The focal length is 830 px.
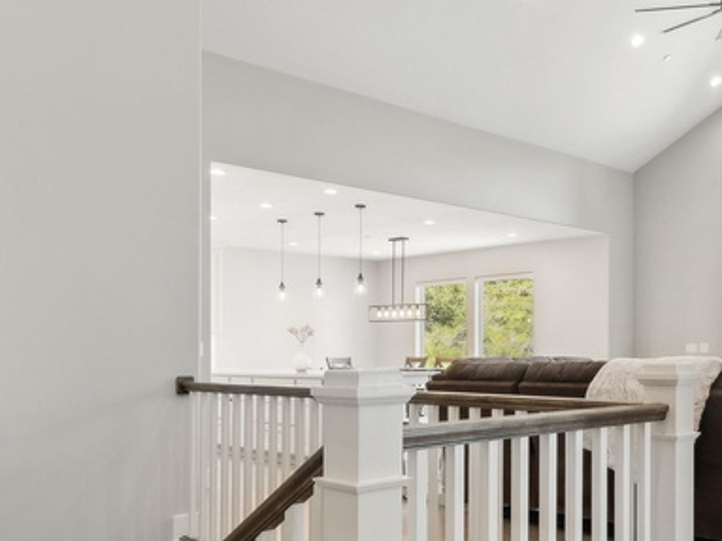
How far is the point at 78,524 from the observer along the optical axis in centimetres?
386

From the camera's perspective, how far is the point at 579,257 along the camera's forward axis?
10.5m

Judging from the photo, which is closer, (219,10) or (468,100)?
(219,10)

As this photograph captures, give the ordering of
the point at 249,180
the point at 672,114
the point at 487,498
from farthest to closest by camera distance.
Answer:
the point at 672,114, the point at 249,180, the point at 487,498

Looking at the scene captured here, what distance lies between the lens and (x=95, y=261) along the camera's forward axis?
4076 millimetres

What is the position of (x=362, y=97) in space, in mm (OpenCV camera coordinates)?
(87, -1500, 7679)

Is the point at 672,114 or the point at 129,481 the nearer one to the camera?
the point at 129,481

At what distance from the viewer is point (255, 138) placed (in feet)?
22.7

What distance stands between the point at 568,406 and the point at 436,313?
1016 cm

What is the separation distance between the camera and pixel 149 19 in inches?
172

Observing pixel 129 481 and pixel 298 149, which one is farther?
pixel 298 149

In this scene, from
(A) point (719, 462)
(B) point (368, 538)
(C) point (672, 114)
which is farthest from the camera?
(C) point (672, 114)

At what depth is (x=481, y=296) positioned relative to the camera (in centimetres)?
1202

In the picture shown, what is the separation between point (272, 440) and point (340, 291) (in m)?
9.49

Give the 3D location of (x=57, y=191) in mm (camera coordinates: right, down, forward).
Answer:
(-1288, -319, 3991)

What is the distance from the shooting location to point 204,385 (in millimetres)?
4205

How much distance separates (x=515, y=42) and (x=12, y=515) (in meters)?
5.64

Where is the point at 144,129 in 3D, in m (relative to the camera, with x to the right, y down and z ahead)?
(-0.99, -0.65, 4.30)

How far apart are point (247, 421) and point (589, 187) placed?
6947mm

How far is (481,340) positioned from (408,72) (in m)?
5.49

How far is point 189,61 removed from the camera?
4490mm

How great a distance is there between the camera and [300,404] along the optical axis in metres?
3.77

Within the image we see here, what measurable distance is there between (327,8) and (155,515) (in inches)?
158
